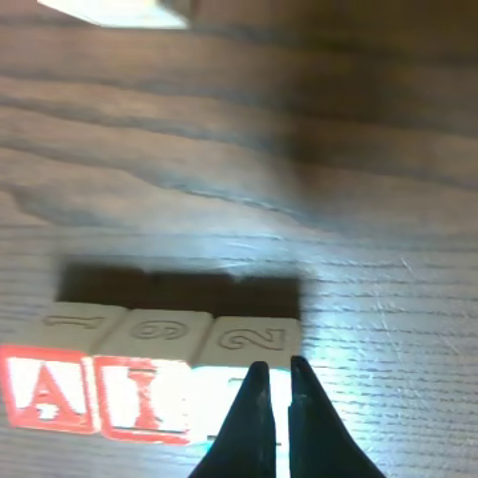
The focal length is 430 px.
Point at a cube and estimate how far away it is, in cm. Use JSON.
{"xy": [41, 357], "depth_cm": 12.7}
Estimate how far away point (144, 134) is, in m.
0.134
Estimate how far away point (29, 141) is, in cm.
13.9
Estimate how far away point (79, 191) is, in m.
0.142
